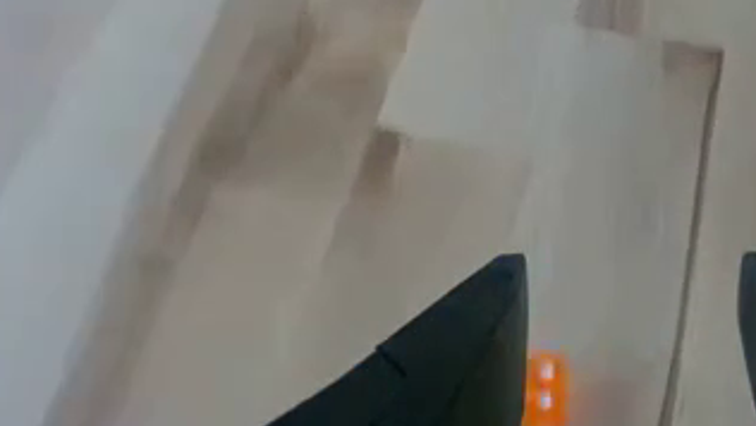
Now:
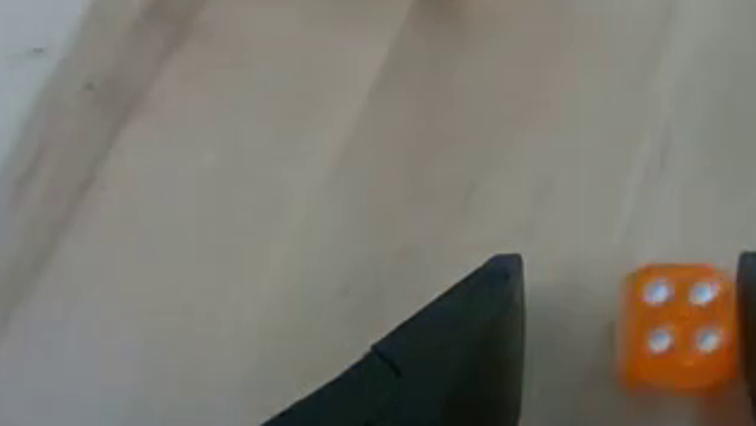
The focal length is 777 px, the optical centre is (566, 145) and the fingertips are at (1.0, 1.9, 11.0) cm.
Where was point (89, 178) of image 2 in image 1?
[146, 324]
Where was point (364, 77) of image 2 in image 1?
[323, 240]
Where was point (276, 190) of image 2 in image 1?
[269, 323]
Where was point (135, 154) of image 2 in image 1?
[174, 305]
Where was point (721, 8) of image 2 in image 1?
[563, 169]
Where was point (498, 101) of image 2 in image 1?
[414, 248]
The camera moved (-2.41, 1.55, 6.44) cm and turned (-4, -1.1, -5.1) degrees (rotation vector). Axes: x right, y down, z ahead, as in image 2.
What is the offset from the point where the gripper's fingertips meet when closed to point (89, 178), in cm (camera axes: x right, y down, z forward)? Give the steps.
Match in image 1: (146, 324)
Lens distortion: small
Corrected for the turn = (146, 324) rotated by (4, 1.1, 5.1) degrees = (158, 230)
Disparity in x = 158 - 89 = 69 px
Pixels from centre = 158 - 566 = -408 px
Depth = (focal length * move right - pixels from centre * move ahead) / disparity = (777 * (-2.41) - (-408) * 6.44) / 69 = (-1872.57 - (-2627.52)) / 69 = 754.95 / 69 = 10.9 cm
Right of the camera = (x - centre x) * depth / focal length = (89 - 566) * 10.9 / 777 = -6.7 cm
Down from the camera = (y - centre y) * depth / focal length = (178 - 145) * 10.9 / 777 = 0.5 cm
From the fingertips = (right, down, depth) - fingertips = (-6.7, 0.5, 10.9) - (1.0, 1.9, 11.0) = (-7.7, -1.4, -0.1) cm
Between the fingers? no
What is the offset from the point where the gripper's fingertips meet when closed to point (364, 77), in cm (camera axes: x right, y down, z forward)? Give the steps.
Match in image 1: (323, 240)
Lens distortion: small
Corrected for the turn = (323, 240) rotated by (4, 1.1, 5.1) degrees = (335, 164)
Disparity in y = 164 - 77 = 87 px
Pixels from centre = 164 - 145 = 19 px
Depth = (focal length * move down - pixels from centre * move ahead) / disparity = (777 * 1.55 - 19 * 6.44) / 87 = (1204.35 - 122.36) / 87 = 1081.99 / 87 = 12.4 cm
Right of the camera = (x - centre x) * depth / focal length = (364 - 566) * 12.4 / 777 = -3.2 cm
Down from the camera = (y - centre y) * depth / focal length = (77 - 145) * 12.4 / 777 = -1.1 cm
From the fingertips = (right, down, depth) - fingertips = (-3.2, -1.1, 12.4) - (1.0, 1.9, 11.0) = (-4.2, -3.0, 1.4) cm
Between the fingers? no
